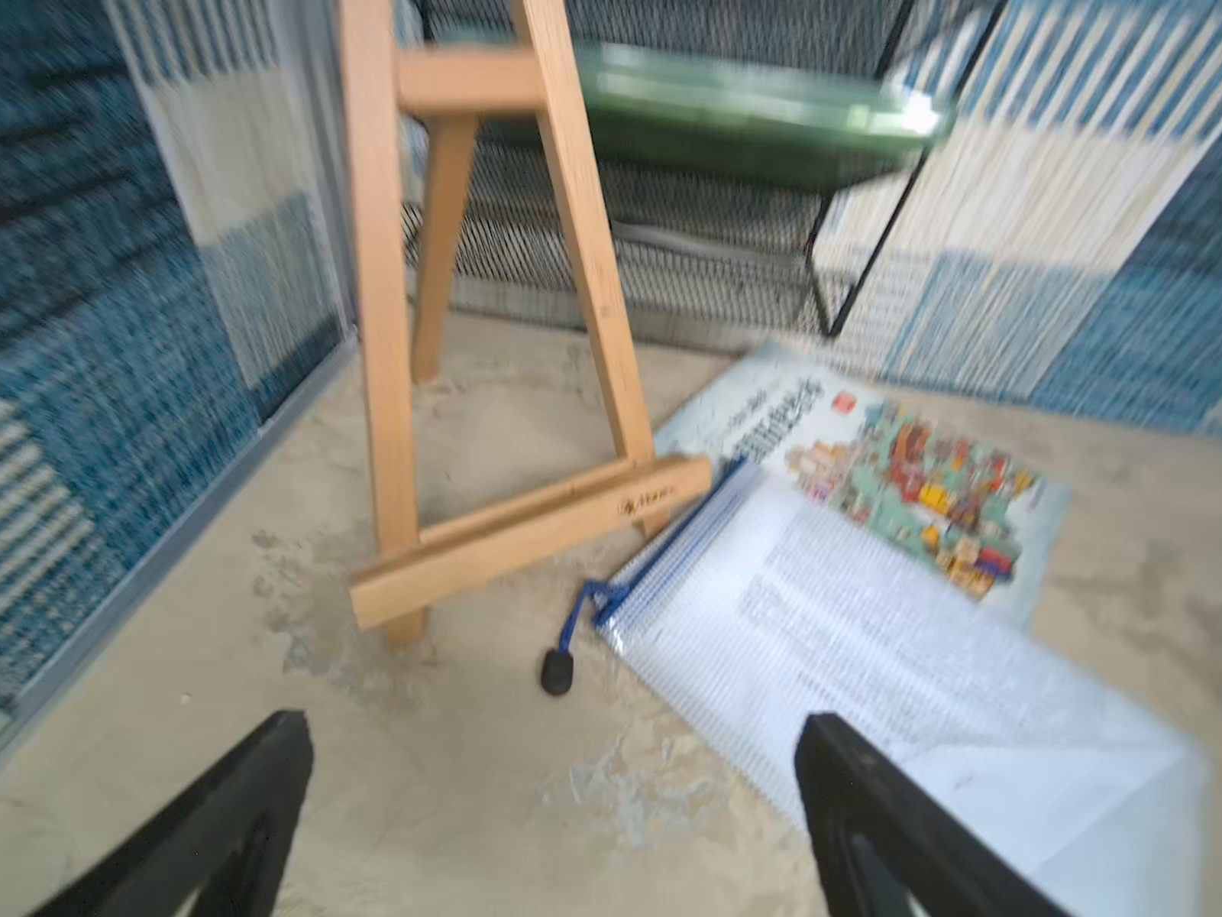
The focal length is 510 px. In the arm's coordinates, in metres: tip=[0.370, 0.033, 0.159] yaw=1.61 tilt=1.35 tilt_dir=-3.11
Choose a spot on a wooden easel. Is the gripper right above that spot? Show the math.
Wooden easel: at (448, 87)
Spot straight below the gripper: (535, 916)
Offset right in the image ~ -0.050 m
Offset up in the image ~ 0.191 m
Image right, in the arm's axes = (cos(yaw), sin(yaw)) = (cos(1.61), sin(1.61)) = (-0.039, 0.999)
Image up, in the arm's axes = (-sin(yaw), cos(yaw)) = (-0.999, -0.039)
Move = offset right * image right + offset up * image up = -0.050 * (-0.039, 0.999) + 0.191 * (-0.999, -0.039) = (-0.189, -0.057) m
Target = tip + move = (0.370, 0.033) + (-0.189, -0.057) = (0.181, -0.024) m
Distance to move = sqrt((-0.189)**2 + (-0.057)**2) = 0.197 m
Lined up (within 0.02 m)? 0.197 >= 0.02, so no
